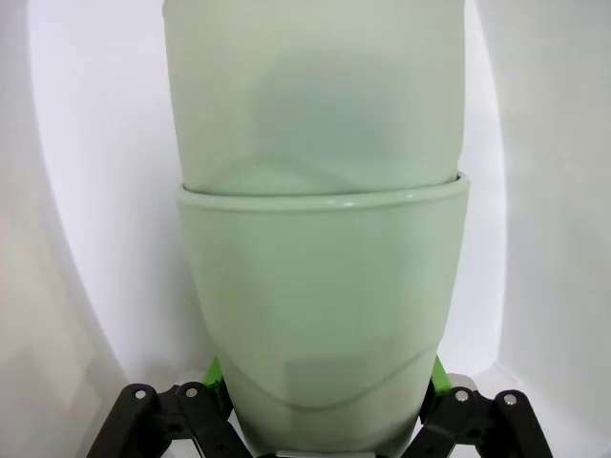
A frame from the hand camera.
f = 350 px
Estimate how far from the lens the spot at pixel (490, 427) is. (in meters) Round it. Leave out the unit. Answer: 0.08
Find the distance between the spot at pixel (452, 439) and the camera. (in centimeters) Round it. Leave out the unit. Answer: 8
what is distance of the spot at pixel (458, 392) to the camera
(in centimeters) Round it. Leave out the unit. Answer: 9
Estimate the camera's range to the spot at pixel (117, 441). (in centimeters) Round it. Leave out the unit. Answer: 7
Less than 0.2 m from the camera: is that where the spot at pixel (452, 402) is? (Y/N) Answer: Y
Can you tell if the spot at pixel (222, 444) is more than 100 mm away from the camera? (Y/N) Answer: N
